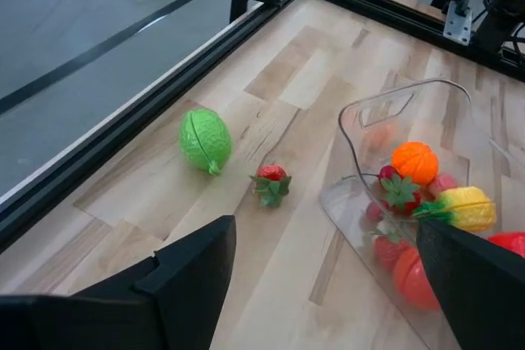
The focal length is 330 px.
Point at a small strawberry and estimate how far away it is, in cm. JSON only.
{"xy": [271, 185], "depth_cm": 30.6}
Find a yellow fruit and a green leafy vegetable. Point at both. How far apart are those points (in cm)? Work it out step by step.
Yellow fruit: at (464, 207), depth: about 31.3 cm
Green leafy vegetable: at (205, 140), depth: about 30.1 cm
Offset across the image: about 25.6 cm
Depth offset = 31.3 - 30.1 = 1.2 cm
Total distance = sqrt(offset across the image^2 + depth offset^2) = sqrt(25.6^2 + 1.2^2) = 25.6 cm
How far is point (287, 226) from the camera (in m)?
0.312
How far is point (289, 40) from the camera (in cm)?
51.5
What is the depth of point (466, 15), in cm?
65.6
